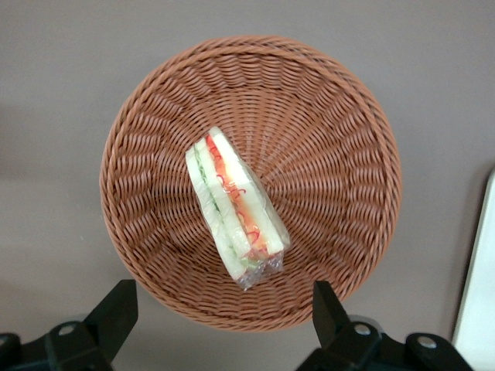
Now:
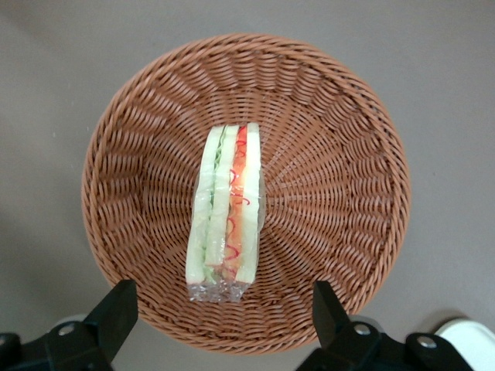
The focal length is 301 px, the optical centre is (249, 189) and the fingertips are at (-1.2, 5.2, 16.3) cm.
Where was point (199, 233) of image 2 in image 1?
[221, 239]
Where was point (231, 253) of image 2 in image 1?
[253, 236]
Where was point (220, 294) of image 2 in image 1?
[264, 273]
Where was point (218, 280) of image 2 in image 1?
[256, 263]
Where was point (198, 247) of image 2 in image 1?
[227, 249]
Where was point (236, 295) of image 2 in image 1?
[275, 266]
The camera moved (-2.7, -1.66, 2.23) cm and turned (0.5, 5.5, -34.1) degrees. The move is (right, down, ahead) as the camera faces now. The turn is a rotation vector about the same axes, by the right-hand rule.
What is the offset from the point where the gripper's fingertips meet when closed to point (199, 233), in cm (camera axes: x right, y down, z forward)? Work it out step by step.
Match in image 1: (221, 239)
Lens distortion: small
Corrected for the turn = (221, 239) rotated by (-0.5, -5.5, 34.1) degrees = (169, 209)
Shift in x = 169 - 199 = -30 px
Pixels from centre = 169 - 249 = -80 px
Depth = (focal length * move right - pixels from centre * move ahead) / shift = (301 * (-2.7) - (-80) * 2.23) / (-30) = (-812.7 - (-178.4)) / (-30) = -634.3 / (-30) = 21.1 cm
Right of the camera = (x - centre x) * depth / focal length = (199 - 249) * 21.1 / 301 = -3.5 cm
Down from the camera = (y - centre y) * depth / focal length = (233 - 189) * 21.1 / 301 = 3.1 cm
Offset = (right, down, depth) - fingertips = (-3.5, 3.1, 21.1) - (-1.2, 5.2, 16.3) = (-2.3, -2.1, 4.8) cm
If I closed now, would that point be between the fingertips? no
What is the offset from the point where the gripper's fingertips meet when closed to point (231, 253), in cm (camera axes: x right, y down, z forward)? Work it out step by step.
Match in image 1: (253, 236)
Lens distortion: small
Corrected for the turn = (253, 236) rotated by (-0.5, -5.5, 34.1) degrees = (198, 225)
Shift in x = 198 - 231 = -33 px
Pixels from centre = 198 - 249 = -51 px
Depth = (focal length * move right - pixels from centre * move ahead) / shift = (301 * (-2.7) - (-51) * 2.23) / (-33) = (-812.7 - (-113.73)) / (-33) = -698.97 / (-33) = 21.2 cm
Right of the camera = (x - centre x) * depth / focal length = (231 - 249) * 21.2 / 301 = -1.3 cm
Down from the camera = (y - centre y) * depth / focal length = (253 - 189) * 21.2 / 301 = 4.5 cm
Offset = (right, down, depth) - fingertips = (-1.3, 4.5, 21.2) - (-1.2, 5.2, 16.3) = (-0.1, -0.7, 4.9) cm
If I closed now, would that point be between the fingertips? no
